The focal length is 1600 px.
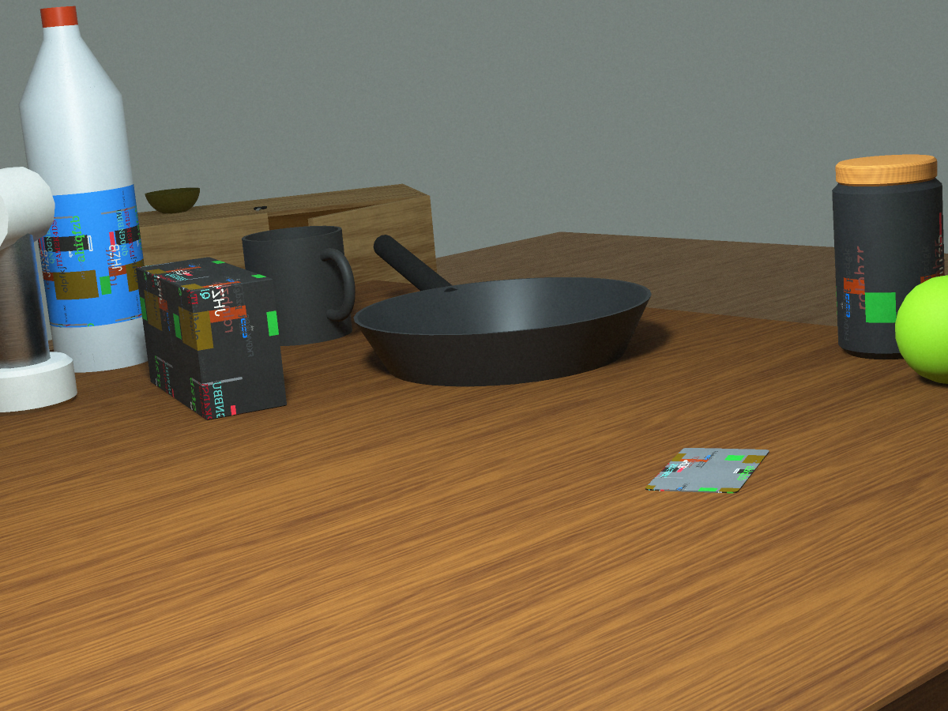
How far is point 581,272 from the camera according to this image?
646.3cm

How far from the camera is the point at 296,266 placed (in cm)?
141.6

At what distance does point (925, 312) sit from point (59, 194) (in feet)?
2.38

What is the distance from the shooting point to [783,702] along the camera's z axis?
2.048 feet

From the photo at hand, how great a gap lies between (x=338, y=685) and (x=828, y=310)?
475.4cm

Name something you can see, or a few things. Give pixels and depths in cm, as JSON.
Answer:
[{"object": "pan", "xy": [494, 315], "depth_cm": 139.3}, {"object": "card", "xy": [708, 470], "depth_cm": 93.7}]

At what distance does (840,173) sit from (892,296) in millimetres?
98

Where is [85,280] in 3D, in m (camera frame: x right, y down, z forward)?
(-0.334, -0.065, 1.376)

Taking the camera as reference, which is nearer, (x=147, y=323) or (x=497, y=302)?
(x=147, y=323)

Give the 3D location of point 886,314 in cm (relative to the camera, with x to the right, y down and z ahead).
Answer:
(30.0, -3.0, 116.4)

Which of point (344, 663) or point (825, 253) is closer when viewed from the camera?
point (344, 663)

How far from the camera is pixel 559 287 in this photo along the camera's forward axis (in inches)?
54.62

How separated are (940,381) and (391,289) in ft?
2.41

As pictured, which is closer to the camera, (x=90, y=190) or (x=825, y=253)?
(x=90, y=190)

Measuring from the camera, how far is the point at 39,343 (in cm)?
126.5

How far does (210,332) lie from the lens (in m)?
1.17

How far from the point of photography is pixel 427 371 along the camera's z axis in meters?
1.22

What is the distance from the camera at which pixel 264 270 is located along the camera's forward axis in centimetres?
142.3
